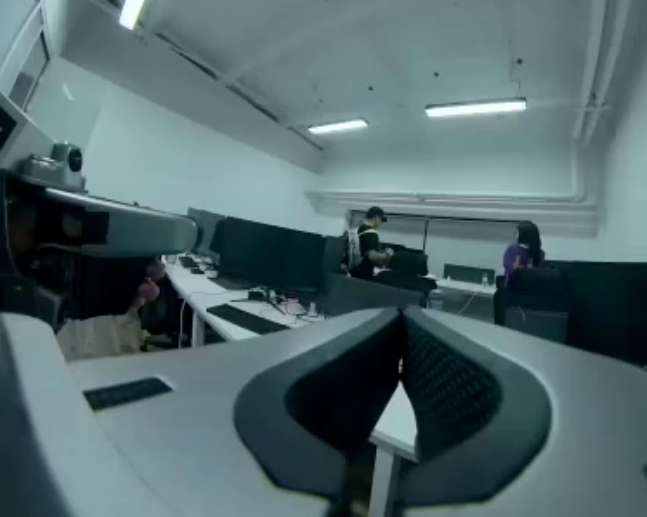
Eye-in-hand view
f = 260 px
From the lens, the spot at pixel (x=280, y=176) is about 5.3 metres away.
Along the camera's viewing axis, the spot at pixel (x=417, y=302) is 1.2 metres out.
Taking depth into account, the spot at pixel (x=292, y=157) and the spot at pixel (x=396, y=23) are 3.7 metres apart.
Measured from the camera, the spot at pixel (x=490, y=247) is 3.6 metres away.
